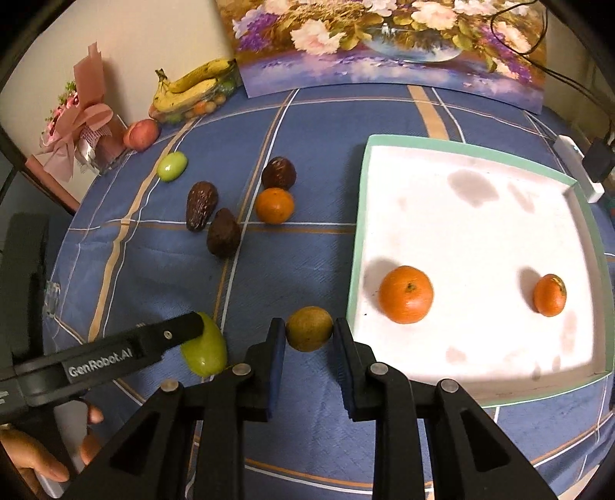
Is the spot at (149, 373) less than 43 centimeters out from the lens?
yes
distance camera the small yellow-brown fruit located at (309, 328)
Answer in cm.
roughly 11 centimeters
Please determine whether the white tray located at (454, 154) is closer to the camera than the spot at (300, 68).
yes
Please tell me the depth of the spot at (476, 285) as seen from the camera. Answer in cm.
roughly 15 centimeters
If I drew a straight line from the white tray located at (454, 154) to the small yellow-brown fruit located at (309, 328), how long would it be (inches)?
roughly 9 inches
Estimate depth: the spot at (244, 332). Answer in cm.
roughly 18 centimeters
